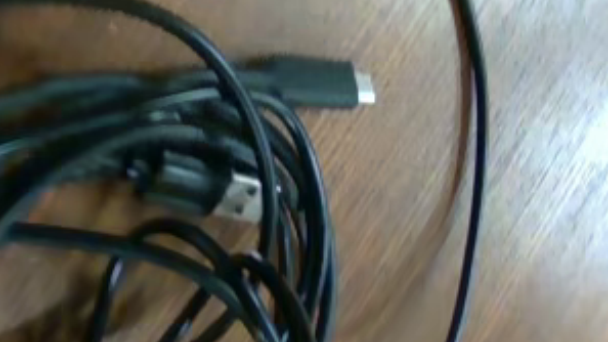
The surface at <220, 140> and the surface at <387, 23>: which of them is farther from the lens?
surface at <387, 23>
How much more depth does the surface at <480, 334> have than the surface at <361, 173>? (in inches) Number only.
1.6
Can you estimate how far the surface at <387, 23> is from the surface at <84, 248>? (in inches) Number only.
3.7
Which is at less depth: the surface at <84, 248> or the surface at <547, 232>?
surface at <84, 248>
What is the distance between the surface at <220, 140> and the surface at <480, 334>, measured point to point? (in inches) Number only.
4.8
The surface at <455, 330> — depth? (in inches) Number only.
8.3
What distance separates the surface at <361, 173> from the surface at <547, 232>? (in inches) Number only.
3.3
